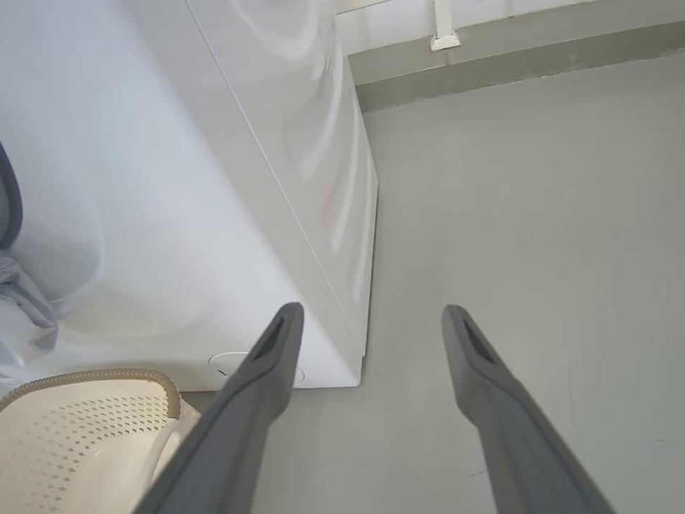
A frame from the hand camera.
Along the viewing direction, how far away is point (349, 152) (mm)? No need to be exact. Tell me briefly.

Close to 406 mm.

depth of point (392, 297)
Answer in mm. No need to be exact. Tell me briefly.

Close to 438 mm.

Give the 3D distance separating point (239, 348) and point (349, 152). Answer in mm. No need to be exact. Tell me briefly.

My estimate is 241 mm.

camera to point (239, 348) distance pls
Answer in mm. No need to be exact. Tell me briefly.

325 mm from the camera.

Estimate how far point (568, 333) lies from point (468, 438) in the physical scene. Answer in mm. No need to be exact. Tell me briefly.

Approximately 146 mm.

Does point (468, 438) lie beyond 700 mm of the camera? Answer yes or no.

no

